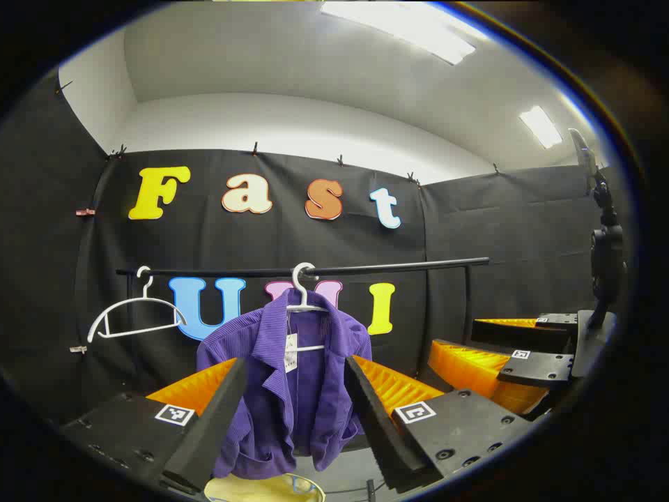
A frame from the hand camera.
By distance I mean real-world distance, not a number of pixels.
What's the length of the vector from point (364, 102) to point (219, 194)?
6.9 ft

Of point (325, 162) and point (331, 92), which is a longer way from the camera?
point (331, 92)

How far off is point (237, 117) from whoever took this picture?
4.9 ft

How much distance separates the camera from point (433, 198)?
4.2 ft

